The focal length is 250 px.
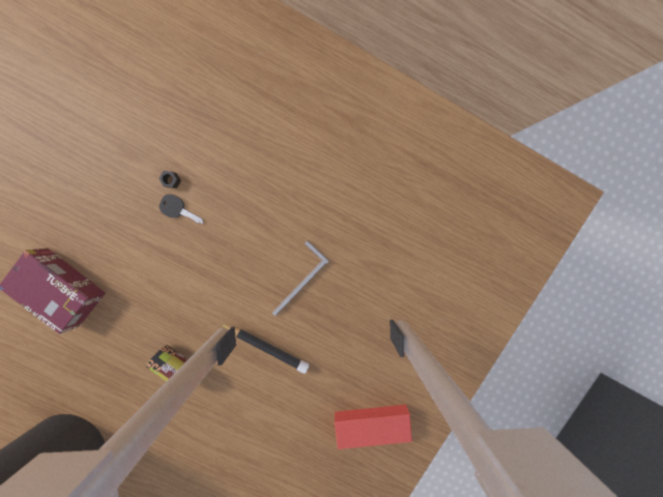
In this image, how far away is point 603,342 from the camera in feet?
3.477

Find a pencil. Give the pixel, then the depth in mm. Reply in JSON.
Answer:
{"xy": [270, 350], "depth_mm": 268}

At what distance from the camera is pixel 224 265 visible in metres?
0.270

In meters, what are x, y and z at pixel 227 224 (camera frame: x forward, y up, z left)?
(0.265, 0.026, 0.112)

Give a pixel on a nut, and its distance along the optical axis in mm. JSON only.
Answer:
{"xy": [165, 179], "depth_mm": 257}

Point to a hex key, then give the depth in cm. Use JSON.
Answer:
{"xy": [306, 279], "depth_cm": 26.6}

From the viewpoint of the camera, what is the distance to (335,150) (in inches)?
10.16

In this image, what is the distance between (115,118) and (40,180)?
10.5 cm

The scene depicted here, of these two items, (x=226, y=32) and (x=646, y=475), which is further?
(x=646, y=475)

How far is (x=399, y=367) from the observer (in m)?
0.281

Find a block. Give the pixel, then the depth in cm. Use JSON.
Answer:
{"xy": [373, 427], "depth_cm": 27.0}

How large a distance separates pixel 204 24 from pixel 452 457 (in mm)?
1601

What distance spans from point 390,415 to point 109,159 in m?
0.407

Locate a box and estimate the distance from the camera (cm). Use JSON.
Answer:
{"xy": [51, 289], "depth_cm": 25.0}

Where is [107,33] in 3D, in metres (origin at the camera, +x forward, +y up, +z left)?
(0.247, 0.216, 0.225)

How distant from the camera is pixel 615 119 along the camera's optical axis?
0.972 meters

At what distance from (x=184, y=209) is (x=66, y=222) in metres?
0.129

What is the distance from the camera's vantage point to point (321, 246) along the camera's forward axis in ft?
0.879

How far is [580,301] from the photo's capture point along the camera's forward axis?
3.421 feet

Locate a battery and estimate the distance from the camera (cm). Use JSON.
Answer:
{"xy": [166, 362], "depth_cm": 25.6}

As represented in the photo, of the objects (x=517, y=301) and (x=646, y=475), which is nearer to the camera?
(x=517, y=301)

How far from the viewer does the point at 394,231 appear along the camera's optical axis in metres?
0.266
